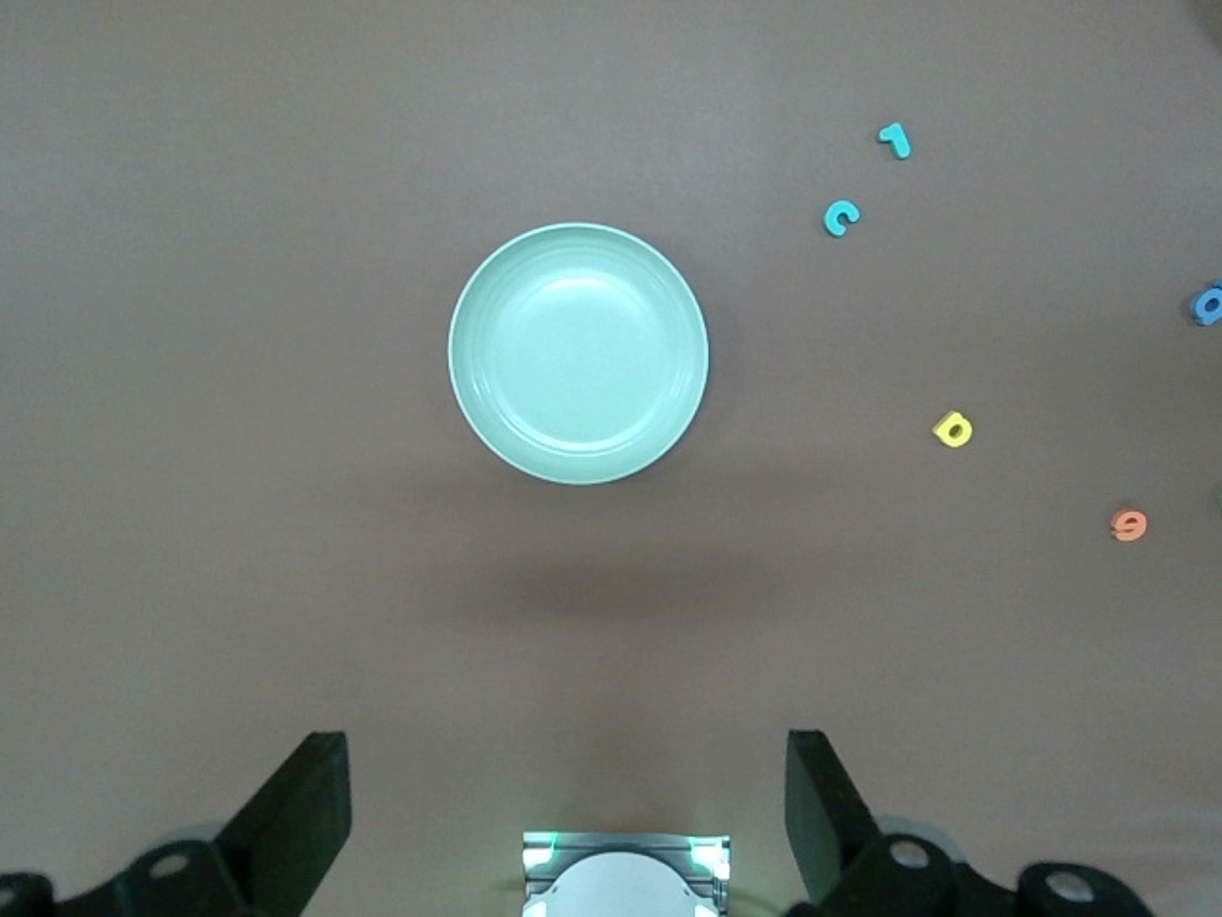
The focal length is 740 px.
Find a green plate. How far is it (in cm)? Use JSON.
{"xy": [579, 342], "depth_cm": 57.8}
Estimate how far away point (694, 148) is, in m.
0.547
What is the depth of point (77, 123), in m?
0.551
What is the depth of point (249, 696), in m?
0.664
